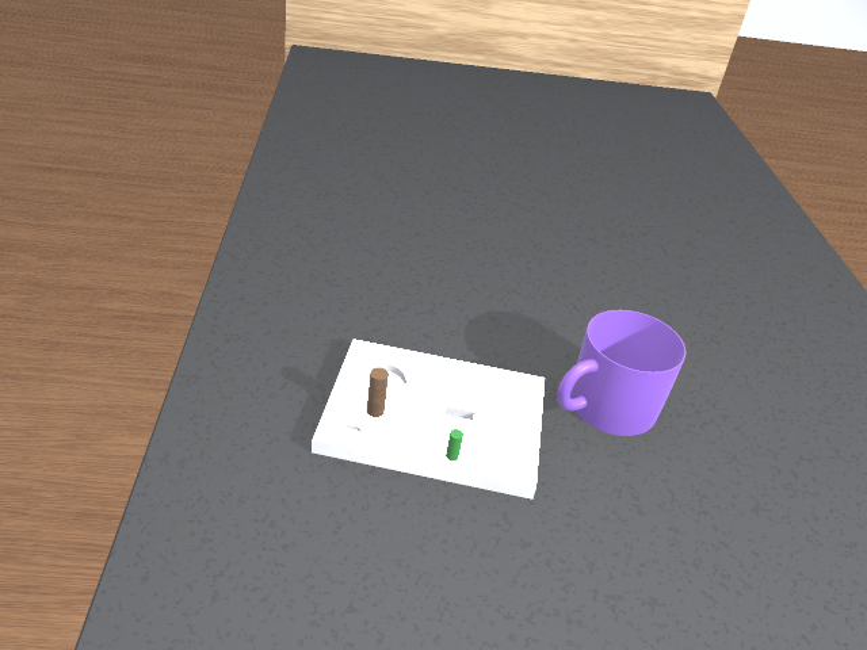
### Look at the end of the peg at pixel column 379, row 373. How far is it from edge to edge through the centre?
1.4 centimeters.

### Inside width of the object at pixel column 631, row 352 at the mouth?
7.8 centimeters.

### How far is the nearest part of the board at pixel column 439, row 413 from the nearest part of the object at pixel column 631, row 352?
1.5 centimeters.

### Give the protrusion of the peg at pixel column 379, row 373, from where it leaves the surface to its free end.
4.0 centimeters.

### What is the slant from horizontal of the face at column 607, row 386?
89°.

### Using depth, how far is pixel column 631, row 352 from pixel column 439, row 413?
18.8 centimeters.

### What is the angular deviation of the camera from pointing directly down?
52°.

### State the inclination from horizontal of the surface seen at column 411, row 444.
0°.

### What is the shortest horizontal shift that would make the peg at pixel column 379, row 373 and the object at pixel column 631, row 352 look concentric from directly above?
21.1 centimeters.

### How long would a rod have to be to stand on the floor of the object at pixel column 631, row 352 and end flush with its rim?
6.6 centimeters.

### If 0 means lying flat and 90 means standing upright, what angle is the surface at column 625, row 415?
88°.

